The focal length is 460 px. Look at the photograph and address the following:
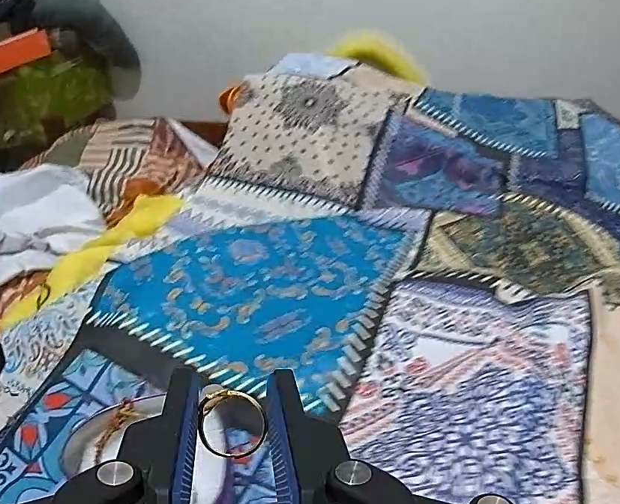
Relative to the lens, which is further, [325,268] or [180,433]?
[325,268]

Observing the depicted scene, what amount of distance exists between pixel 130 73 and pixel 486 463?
71.75 inches

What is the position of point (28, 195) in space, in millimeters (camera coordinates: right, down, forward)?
(-575, -124, 825)

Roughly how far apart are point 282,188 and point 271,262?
0.753 feet

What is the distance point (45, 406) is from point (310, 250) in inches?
10.62

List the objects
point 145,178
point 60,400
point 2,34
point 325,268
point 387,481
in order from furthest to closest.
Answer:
point 2,34 > point 145,178 > point 325,268 > point 60,400 > point 387,481

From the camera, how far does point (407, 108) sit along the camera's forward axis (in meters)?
0.692

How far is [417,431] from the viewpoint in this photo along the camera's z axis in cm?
24.3

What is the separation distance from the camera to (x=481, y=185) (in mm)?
633

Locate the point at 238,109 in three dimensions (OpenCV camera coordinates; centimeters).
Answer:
(-10.3, -21.6, 67.5)

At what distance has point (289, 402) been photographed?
10.5 centimetres

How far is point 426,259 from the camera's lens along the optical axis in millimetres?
445

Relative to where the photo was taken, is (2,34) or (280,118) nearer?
(280,118)

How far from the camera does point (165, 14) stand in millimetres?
1462

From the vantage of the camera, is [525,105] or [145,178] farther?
[145,178]

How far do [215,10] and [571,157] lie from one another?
1254 millimetres

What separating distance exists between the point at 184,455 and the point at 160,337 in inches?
10.11

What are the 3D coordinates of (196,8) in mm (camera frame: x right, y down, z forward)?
(-359, -855, 1426)

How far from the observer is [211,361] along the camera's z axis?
1.048 feet

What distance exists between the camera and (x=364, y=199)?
60.1 cm

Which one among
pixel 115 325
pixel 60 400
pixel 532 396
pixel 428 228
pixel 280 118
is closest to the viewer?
pixel 532 396

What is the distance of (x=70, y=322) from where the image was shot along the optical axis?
0.348 m

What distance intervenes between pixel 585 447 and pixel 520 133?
0.614 m
